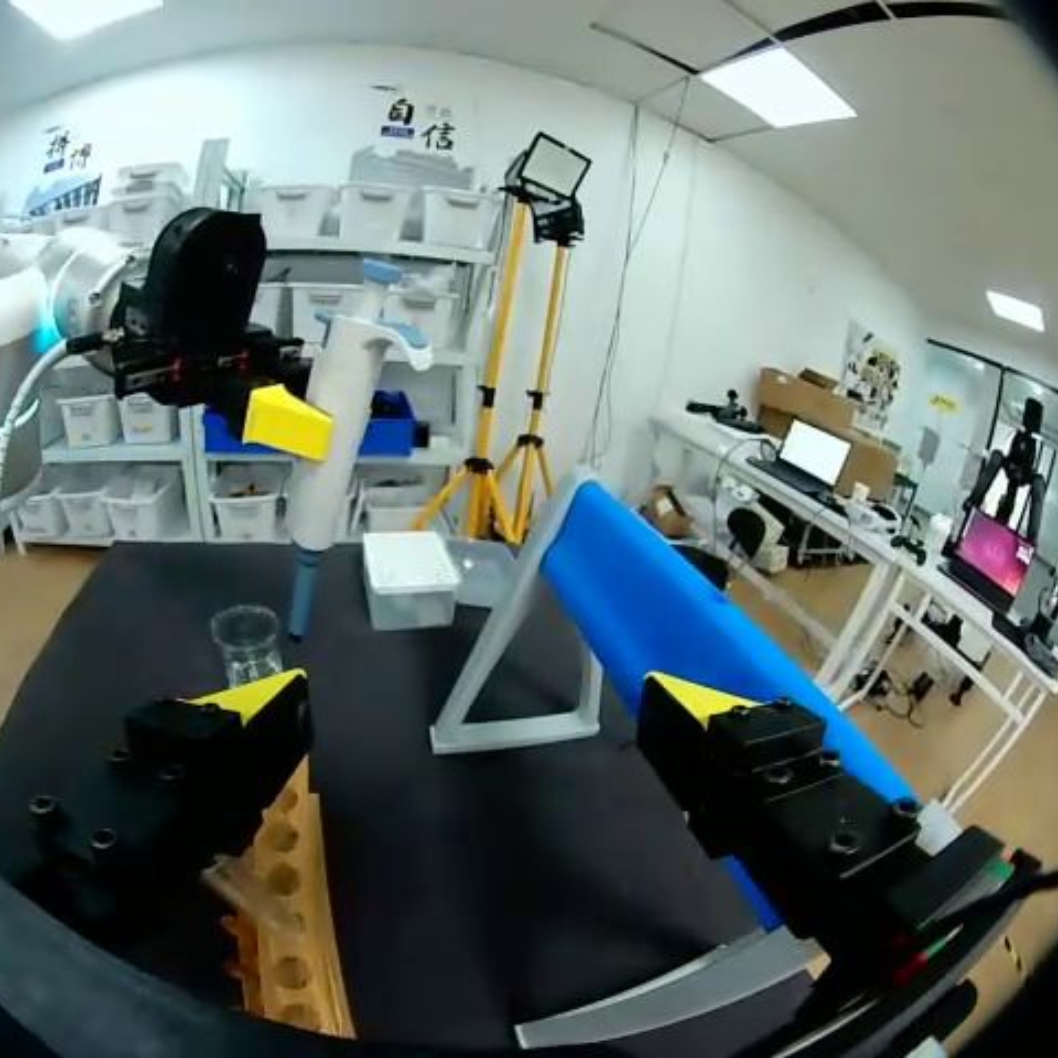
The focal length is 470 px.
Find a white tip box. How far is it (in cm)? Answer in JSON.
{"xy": [415, 574], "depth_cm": 54.0}
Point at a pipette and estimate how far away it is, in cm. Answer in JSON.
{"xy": [342, 422], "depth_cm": 19.7}
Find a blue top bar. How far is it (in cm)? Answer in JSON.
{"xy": [646, 598], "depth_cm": 21.1}
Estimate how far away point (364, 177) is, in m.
1.737
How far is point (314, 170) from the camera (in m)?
1.655
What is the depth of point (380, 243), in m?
1.475
